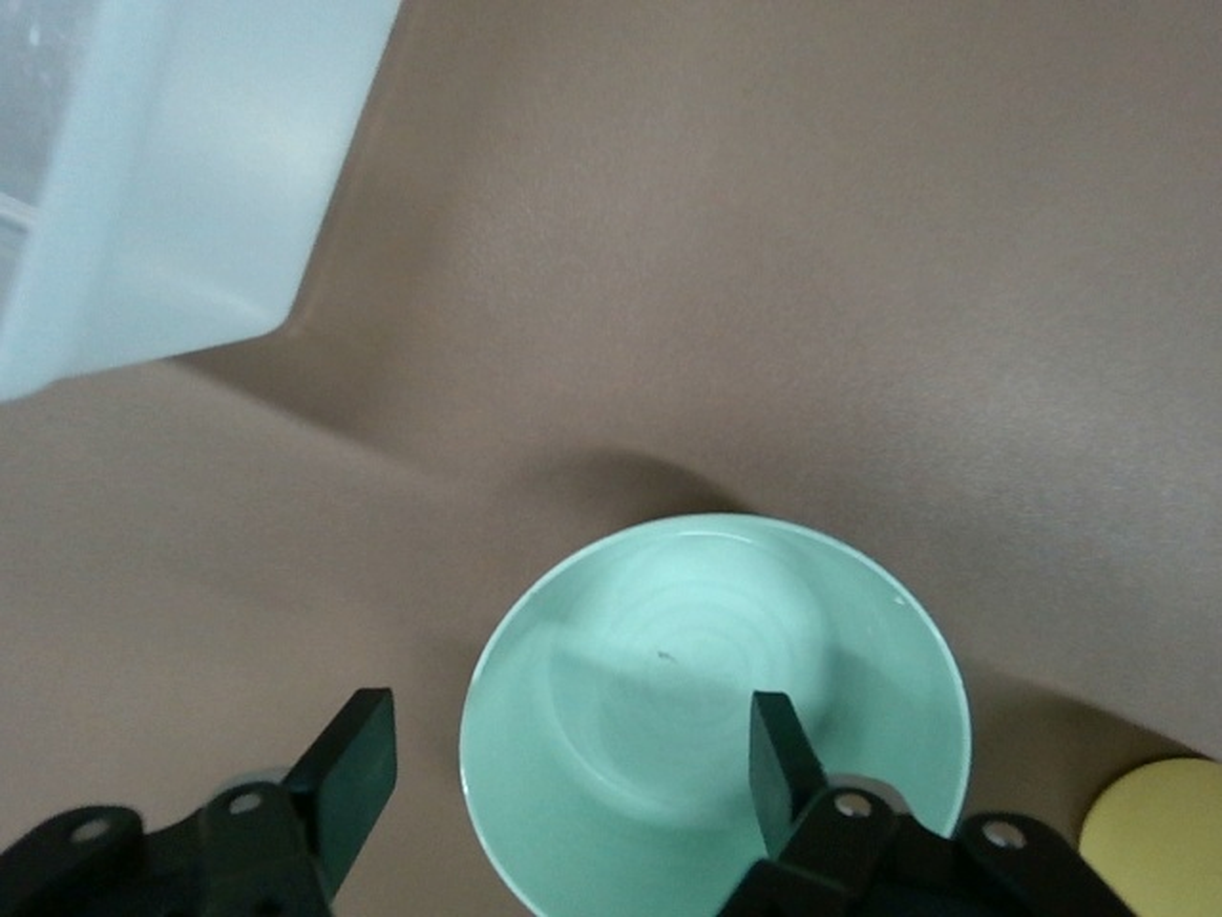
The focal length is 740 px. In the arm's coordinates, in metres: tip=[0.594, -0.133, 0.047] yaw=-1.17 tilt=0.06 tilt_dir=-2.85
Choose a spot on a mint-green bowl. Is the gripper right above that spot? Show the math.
Mint-green bowl: at (608, 698)
Going straight down, the gripper lands at: (581, 664)
Error right in the image: about 0.007 m
Error up in the image: about -0.011 m
Image right, in the arm's axes = (cos(yaw), sin(yaw)) = (cos(-1.17), sin(-1.17)) = (0.390, -0.921)
Image up, in the arm's axes = (-sin(yaw), cos(yaw)) = (0.921, 0.390)
Move = error right * image right + error up * image up = 0.007 * (0.390, -0.921) + (-0.011) * (0.921, 0.390) = (-0.007, -0.011) m
Goal = tip + move = (0.594, -0.133) + (-0.007, -0.011) = (0.587, -0.144) m
Length of the move = sqrt((-0.007)^2 + (-0.011)^2) = 0.013 m
Lined up (within 0.02 m)? 0.013 < 0.02, so yes
